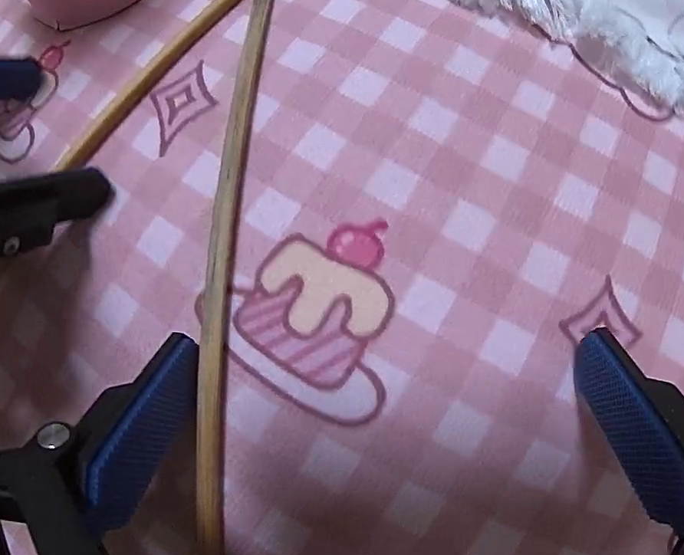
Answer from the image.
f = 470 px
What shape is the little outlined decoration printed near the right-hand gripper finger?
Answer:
It is a four-pointed star, like a sparkle with inward-curving sides.
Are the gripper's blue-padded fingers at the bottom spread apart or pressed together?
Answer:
Spread apart
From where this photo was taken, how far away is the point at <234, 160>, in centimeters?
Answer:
It's roughly 13.1 centimetres from the lens.
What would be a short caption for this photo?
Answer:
Gripper over sticks on pink gingham
